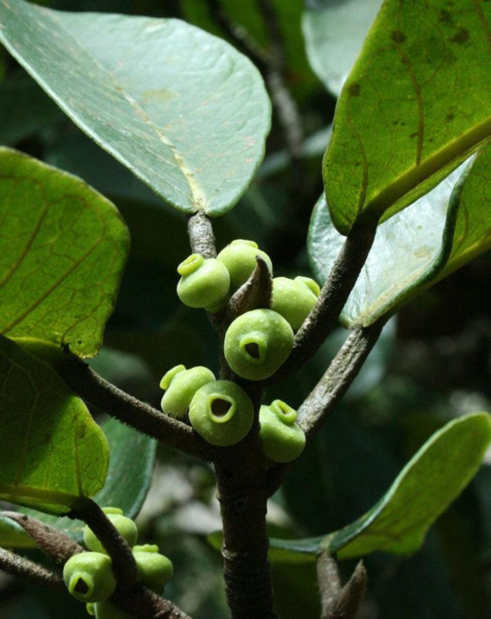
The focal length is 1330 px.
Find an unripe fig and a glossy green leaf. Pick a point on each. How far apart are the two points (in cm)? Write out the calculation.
Unripe fig: pixel (258, 344), depth ≈ 19.9 cm
Glossy green leaf: pixel (412, 243), depth ≈ 25.4 cm
Gap in the image plane ≈ 3.5 cm
Depth gap = 25.4 - 19.9 = 5.5 cm
Distance = sqrt(gap in the image plane^2 + depth gap^2) = sqrt(3.5^2 + 5.5^2) = 6.5 cm
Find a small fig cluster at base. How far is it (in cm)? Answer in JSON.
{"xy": [100, 574], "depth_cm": 21.4}
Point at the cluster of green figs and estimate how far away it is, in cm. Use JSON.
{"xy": [241, 353], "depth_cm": 20.1}
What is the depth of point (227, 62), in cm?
28.3
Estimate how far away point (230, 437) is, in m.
0.20
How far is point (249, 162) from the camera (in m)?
0.24
